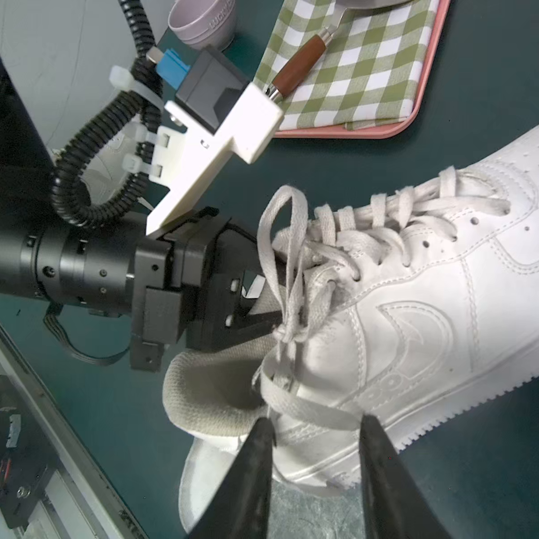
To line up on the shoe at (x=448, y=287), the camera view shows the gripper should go up.
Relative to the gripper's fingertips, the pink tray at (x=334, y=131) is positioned 3.0 cm to the right, 6.3 cm up and 28.6 cm forward.
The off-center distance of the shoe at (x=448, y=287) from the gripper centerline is 6.9 cm to the right.
